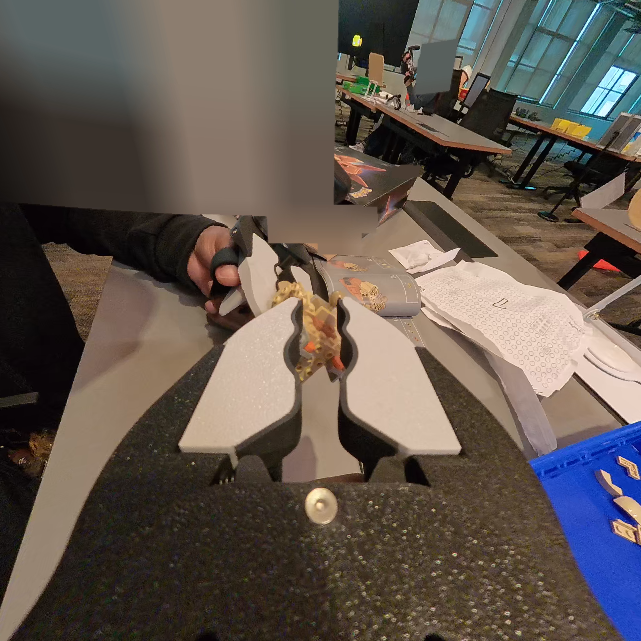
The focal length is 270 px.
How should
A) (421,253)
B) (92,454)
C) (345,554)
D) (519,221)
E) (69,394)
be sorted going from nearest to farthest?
1. (345,554)
2. (92,454)
3. (69,394)
4. (421,253)
5. (519,221)

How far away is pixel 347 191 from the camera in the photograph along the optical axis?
248 mm

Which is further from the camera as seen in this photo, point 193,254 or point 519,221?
point 519,221

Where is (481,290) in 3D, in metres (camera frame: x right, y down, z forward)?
(0.245, -0.045, 0.409)

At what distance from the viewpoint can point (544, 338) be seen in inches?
13.48

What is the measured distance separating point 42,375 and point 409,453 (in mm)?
316

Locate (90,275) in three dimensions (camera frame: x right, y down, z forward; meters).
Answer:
(-1.240, -0.240, 1.449)

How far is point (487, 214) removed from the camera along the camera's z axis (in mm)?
3105

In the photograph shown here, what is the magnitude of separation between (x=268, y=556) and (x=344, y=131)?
205.18 inches

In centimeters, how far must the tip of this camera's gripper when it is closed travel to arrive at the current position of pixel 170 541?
11.2

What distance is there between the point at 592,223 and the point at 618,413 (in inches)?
58.12

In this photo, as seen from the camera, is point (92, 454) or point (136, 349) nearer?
point (92, 454)

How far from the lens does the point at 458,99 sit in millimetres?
3705

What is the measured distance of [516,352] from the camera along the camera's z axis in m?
0.34

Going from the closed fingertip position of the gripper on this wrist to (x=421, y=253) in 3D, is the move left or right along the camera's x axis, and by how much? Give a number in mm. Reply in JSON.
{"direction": "right", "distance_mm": 179}

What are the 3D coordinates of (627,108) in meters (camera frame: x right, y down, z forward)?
(5.411, -3.736, 4.735)

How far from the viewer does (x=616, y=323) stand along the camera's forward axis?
6.536 ft

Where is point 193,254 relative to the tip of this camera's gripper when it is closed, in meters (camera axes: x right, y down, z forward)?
(-0.136, -0.061, 0.146)

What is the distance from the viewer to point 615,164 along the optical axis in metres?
3.13

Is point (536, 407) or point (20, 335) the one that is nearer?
point (20, 335)

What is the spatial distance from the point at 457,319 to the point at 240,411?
0.36 metres

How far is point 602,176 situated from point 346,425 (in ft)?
16.62

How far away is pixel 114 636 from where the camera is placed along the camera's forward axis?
3.6 cm

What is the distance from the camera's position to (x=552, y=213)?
3385 millimetres

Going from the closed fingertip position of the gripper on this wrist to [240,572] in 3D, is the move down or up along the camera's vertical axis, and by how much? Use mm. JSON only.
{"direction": "down", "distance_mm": 49}

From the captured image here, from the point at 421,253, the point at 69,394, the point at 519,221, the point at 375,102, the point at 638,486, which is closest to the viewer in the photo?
the point at 69,394

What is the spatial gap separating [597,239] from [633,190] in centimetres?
506.6
